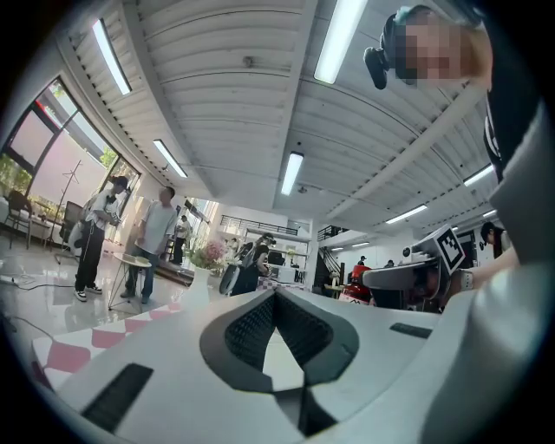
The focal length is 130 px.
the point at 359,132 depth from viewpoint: 153.1 cm.
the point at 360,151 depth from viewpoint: 184.0 cm.
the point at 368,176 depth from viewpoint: 232.5 cm.
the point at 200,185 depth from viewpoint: 387.7 cm.
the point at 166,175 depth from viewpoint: 349.0 cm.
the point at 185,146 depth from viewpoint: 214.5 cm.
